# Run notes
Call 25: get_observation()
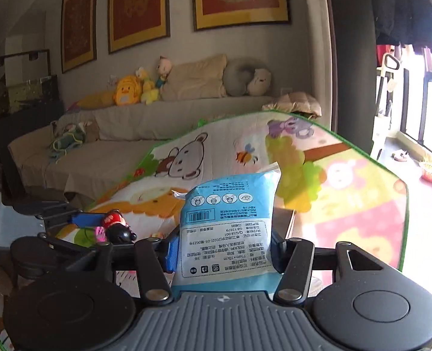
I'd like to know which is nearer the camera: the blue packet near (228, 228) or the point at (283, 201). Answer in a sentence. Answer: Between the blue packet near (228, 228) and the point at (283, 201), the one more in the foreground is the blue packet near (228, 228).
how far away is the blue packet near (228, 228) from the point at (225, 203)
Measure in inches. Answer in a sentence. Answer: The blue packet near (228, 228) lies at a distance from the point at (225, 203) of about 0.6 inches.
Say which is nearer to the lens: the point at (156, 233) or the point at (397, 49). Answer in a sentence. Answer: For the point at (156, 233) versus the point at (397, 49), closer to the camera is the point at (156, 233).
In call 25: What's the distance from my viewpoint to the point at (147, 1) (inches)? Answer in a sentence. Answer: In camera coordinates, the point at (147, 1) has a depth of 55.5 inches.
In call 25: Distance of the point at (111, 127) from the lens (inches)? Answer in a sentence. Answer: The point at (111, 127) has a depth from the camera of 67.6 inches.
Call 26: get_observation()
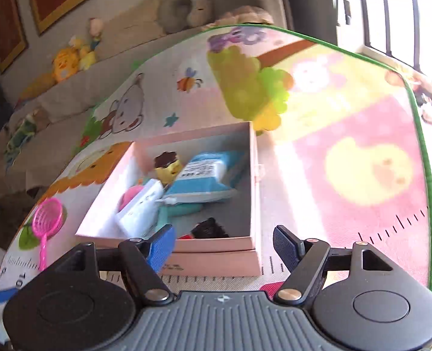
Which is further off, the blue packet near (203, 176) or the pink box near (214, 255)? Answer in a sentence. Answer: Between the blue packet near (203, 176) and the pink box near (214, 255), the one lying at greater depth is the blue packet.
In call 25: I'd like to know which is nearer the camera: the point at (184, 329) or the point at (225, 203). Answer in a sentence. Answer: Of the point at (184, 329) and the point at (225, 203), the one in front from the camera's view is the point at (184, 329).
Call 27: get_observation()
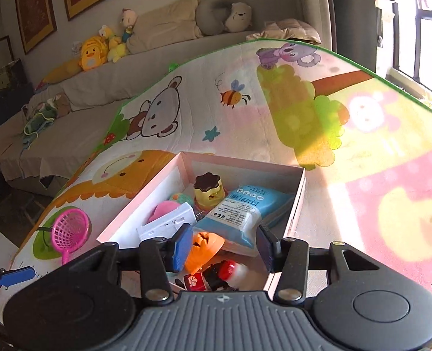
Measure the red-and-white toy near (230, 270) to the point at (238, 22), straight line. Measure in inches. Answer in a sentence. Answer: The vector from the red-and-white toy near (230, 270) to the point at (238, 22) has a length of 47.6 inches.
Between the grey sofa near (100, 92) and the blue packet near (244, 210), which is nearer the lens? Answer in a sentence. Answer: Out of the blue packet near (244, 210) and the grey sofa near (100, 92), closest to the camera is the blue packet.
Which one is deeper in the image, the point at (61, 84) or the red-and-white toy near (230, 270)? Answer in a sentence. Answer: As for the red-and-white toy near (230, 270) and the point at (61, 84), the farther away is the point at (61, 84).
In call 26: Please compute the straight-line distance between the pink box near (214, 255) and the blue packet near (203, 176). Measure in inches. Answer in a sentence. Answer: The estimated distance from the blue packet near (203, 176) to the pink box near (214, 255) is 4.5 inches.
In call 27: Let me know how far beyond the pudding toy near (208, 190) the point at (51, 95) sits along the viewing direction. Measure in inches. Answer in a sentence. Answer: Behind the pudding toy near (208, 190), at a greater camera distance, sits the point at (51, 95), by 44.7 inches.
